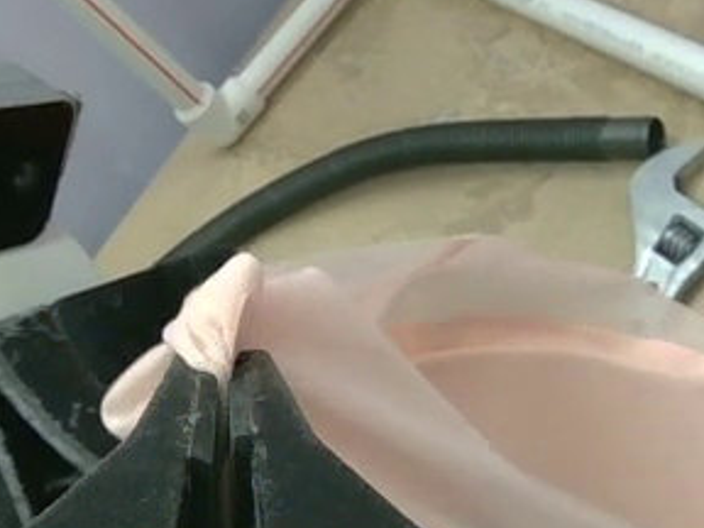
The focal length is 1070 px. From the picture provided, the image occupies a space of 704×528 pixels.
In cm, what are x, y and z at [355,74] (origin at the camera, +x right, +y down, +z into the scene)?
(0.1, -13.2, 74.5)

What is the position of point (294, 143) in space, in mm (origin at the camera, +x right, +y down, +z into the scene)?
(-42, -84, 743)

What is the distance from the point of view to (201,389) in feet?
0.403

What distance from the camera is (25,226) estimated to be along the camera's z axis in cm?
26.1

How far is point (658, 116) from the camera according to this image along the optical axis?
597 mm

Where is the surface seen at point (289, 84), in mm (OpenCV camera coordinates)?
(-47, -131, 775)

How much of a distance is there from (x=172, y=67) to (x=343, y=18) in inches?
5.44

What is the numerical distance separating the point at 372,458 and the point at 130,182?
2.354 ft

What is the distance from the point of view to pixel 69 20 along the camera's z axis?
76.6 cm

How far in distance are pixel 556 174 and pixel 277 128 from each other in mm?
227

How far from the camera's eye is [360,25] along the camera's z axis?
2.520 feet

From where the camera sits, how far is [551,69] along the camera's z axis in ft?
2.148

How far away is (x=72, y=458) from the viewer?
0.702 ft

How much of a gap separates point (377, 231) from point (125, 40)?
20.7cm

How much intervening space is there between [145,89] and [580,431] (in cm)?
68.6

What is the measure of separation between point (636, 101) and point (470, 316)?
17.71 inches

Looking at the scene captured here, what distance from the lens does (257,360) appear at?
0.137 metres

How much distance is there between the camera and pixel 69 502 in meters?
0.089
